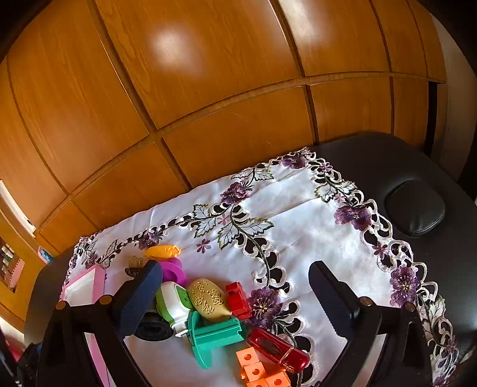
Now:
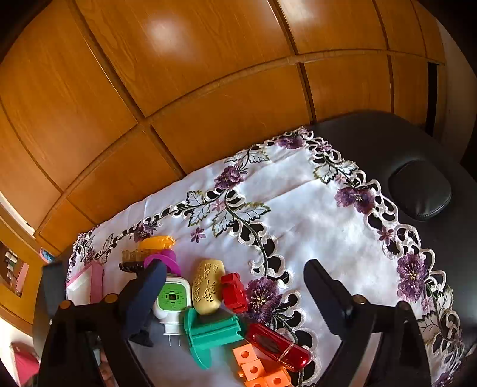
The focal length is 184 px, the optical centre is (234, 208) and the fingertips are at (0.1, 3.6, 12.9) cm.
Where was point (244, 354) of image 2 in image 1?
[247, 356]
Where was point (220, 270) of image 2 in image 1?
[225, 279]
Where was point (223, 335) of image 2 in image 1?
[225, 335]
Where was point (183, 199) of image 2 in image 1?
[189, 211]
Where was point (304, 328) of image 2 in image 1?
[303, 334]
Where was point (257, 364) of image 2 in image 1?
[259, 367]
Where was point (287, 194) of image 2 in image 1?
[290, 211]
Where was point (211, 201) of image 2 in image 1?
[217, 215]
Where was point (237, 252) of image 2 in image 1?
[241, 263]
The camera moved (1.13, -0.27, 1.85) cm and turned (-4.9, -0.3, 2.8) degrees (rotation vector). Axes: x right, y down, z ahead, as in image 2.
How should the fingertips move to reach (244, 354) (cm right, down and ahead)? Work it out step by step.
In image 1: (247, 356)
Lens distortion: too large to triangulate
Depth ≈ 14.0 cm
Right of the camera ≈ 1.0 cm
Down from the camera ≈ 14.6 cm
From the fingertips = (right, down, depth) − fingertips = (1.0, 14.6, 14.0) − (0.1, 3.6, 12.9) = (0.9, 11.0, 1.1) cm
Is that point where the fingertips would close? no
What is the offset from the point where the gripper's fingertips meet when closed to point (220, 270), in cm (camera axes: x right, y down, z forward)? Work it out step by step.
In image 1: (225, 279)
Lens distortion: small
Corrected for the turn = (225, 279) rotated by (4.9, 0.3, -2.8) degrees = (229, 262)
Shift in x = 229 − 220 = 9 px, too small to triangulate
Depth ≈ 22.0 cm
Right of the camera ≈ -1.8 cm
Down from the camera ≈ 7.8 cm
From the fingertips = (right, down, depth) − fingertips = (-1.8, 7.8, 22.0) − (0.1, 3.6, 12.9) = (-1.9, 4.2, 9.1) cm
Is that point where the fingertips would close? no
